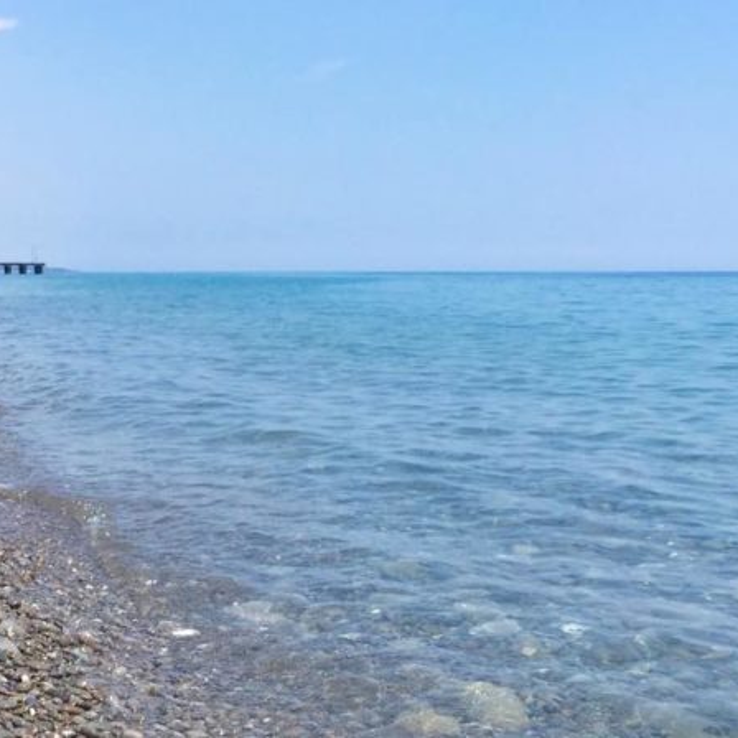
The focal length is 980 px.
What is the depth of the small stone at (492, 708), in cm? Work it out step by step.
Endpoints: (463, 697), (528, 715)
True span ≈ 39.8 cm
Span in pixels = √((528 − 463)² + (715 − 697)²) = 67 px
Distance = focal length × true span ÷ span in pixels = 980 × 39.8 ÷ 67 = 582.1 cm
